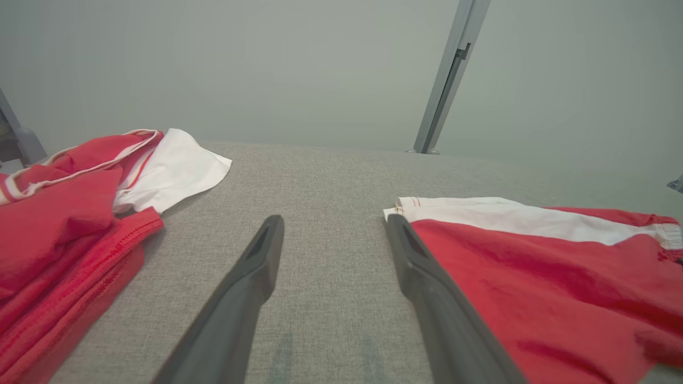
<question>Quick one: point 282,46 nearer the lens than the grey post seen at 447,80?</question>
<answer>Yep.</answer>
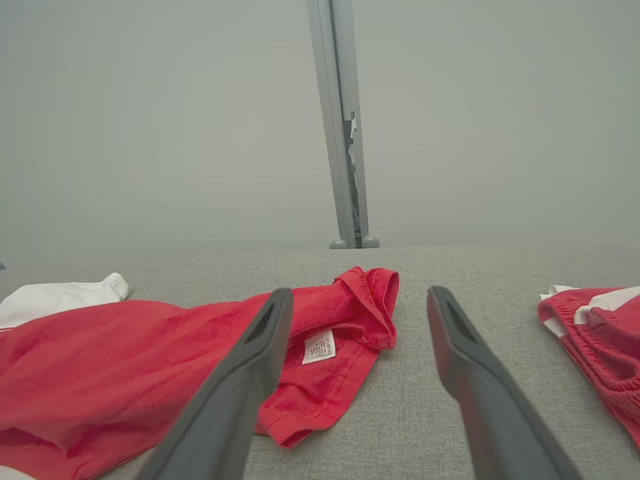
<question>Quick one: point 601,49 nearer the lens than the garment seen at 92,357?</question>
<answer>Nope.</answer>
